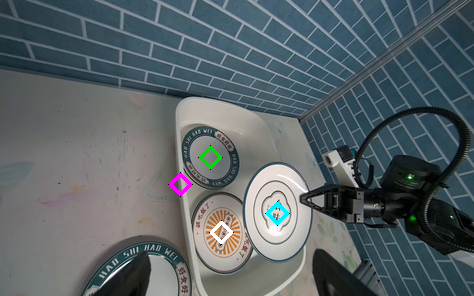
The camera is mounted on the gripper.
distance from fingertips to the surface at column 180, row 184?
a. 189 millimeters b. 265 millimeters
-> b
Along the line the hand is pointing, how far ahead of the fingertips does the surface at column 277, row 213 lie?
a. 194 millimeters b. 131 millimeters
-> a
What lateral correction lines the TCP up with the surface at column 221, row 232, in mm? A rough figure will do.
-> left: 19 millimeters
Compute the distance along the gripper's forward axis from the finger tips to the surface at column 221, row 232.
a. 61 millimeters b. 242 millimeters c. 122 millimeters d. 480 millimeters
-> b
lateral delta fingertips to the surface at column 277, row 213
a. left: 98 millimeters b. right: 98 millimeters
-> b
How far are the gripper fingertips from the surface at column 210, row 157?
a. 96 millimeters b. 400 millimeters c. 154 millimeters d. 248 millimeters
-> b
